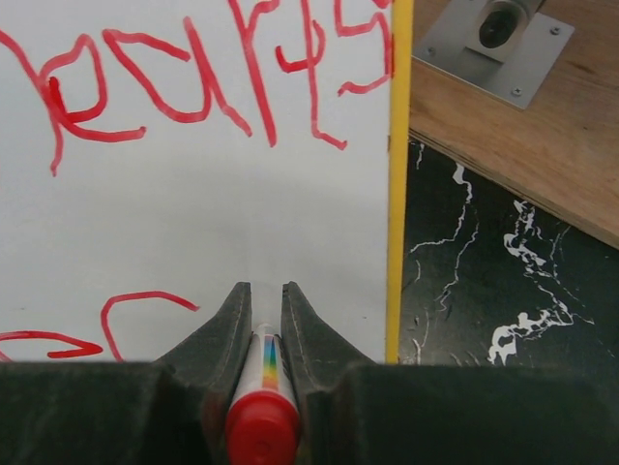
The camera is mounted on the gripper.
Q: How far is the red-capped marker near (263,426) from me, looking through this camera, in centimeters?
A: around 6.7 cm
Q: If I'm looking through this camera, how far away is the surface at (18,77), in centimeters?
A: around 11.1 cm
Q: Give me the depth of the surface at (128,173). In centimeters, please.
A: around 13.1 cm
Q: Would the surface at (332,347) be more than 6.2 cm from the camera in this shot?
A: yes
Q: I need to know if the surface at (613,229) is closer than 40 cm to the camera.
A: yes
